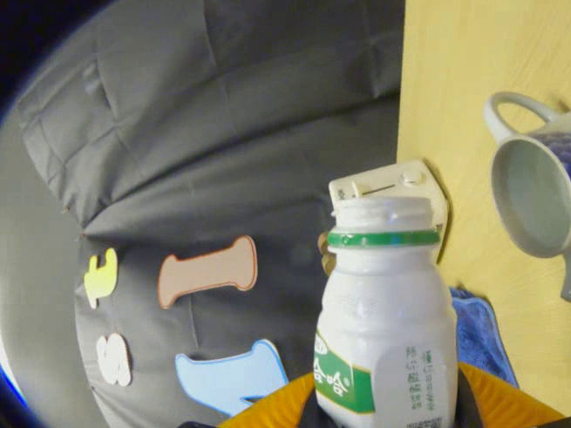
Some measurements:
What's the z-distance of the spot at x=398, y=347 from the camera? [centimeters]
approximately 7.2 cm
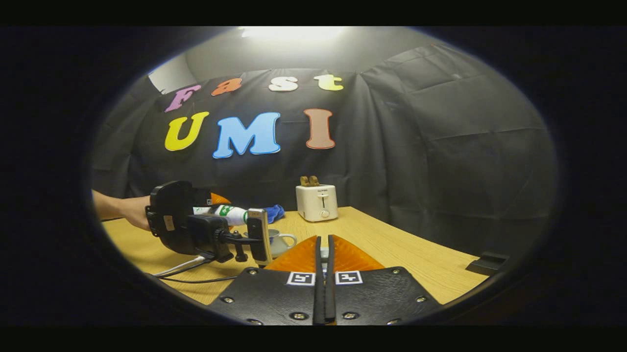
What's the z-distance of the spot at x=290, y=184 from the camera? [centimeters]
approximately 76.1 cm
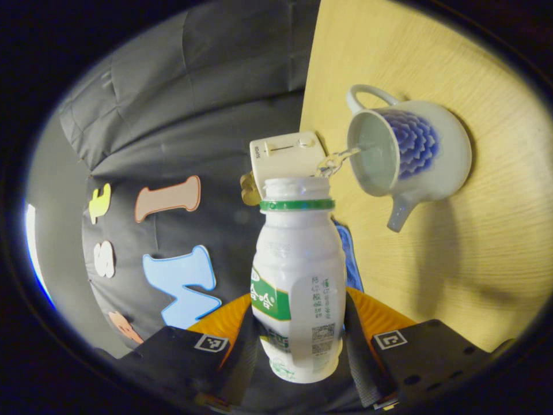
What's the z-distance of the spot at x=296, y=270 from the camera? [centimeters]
approximately 8.3 cm
